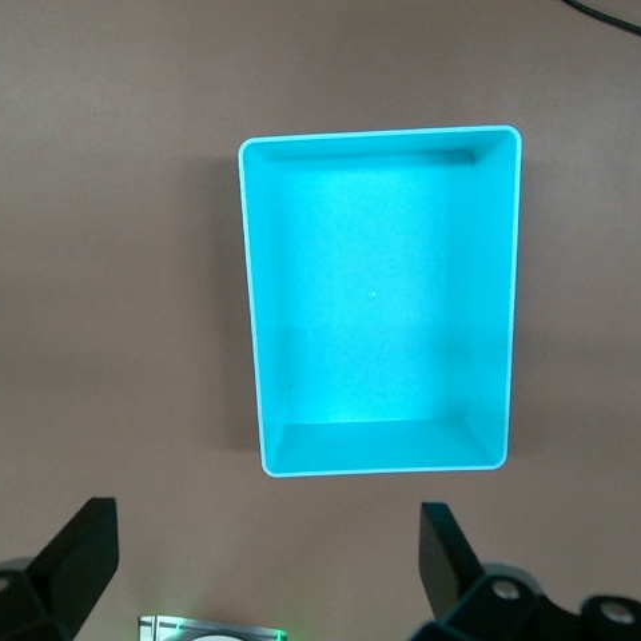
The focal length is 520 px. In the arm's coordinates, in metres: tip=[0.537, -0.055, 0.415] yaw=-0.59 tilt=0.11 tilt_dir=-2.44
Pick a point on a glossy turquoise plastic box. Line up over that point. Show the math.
Glossy turquoise plastic box: at (382, 233)
Spot straight below the gripper: (304, 295)
Error right in the picture ≈ 0.084 m
Error up in the picture ≈ 0.066 m
Picture right, in the arm's axes = (cos(yaw), sin(yaw)) = (cos(-0.59), sin(-0.59)) = (0.831, -0.556)
Picture up, in the arm's axes = (-sin(yaw), cos(yaw)) = (0.556, 0.831)
Move = error right * picture right + error up * picture up = 0.084 * (0.831, -0.556) + 0.066 * (0.556, 0.831) = (0.107, 0.008) m
Target = tip + move = (0.537, -0.055) + (0.107, 0.008) = (0.644, -0.047) m
Length of the move = sqrt(0.107^2 + 0.008^2) = 0.107 m
Lined up to begin with (within 0.02 m)? 0.107 >= 0.02, so no
